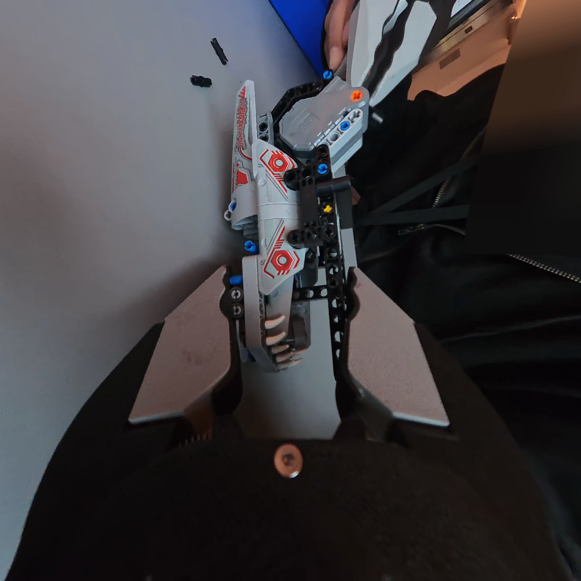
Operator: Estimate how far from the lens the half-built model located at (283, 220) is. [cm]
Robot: 12.4 centimeters
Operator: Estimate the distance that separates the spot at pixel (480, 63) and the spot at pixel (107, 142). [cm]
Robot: 637.5 centimeters
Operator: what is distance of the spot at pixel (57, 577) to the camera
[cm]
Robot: 3.7 centimeters
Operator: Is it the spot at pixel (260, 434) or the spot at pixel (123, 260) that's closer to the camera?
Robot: The spot at pixel (123, 260)
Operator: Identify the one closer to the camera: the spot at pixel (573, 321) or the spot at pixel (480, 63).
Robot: The spot at pixel (573, 321)
